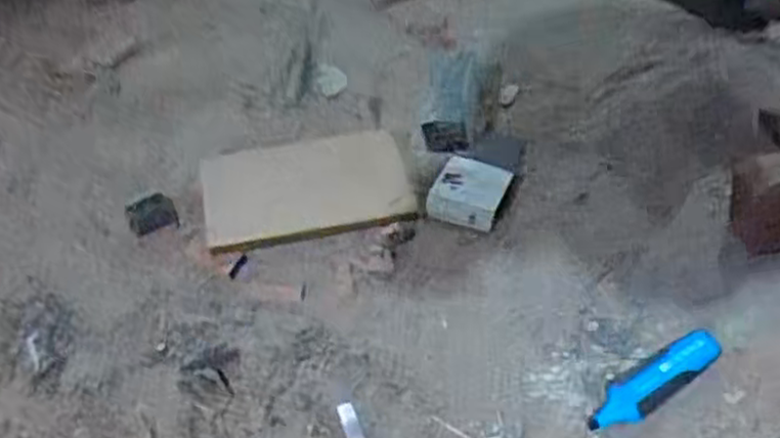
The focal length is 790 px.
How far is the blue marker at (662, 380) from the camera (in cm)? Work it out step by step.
Edge pixels: (588, 428), (713, 335)
True span parallel to the image plane ≈ 9.6 cm
Apparent span = √((713 − 588)² + (428 − 335)²) = 156 px
Distance from the camera = focal length × true span / apparent span = 790 × 9.6 / 156 = 48.6 cm
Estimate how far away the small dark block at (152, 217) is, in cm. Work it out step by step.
Edge pixels: (127, 221), (175, 206)
True span parallel to the image plane ≈ 3.7 cm
Apparent span = √((175 − 127)² + (221 − 206)²) = 50 px
Distance from the camera = focal length × true span / apparent span = 790 × 3.7 / 50 = 58.5 cm
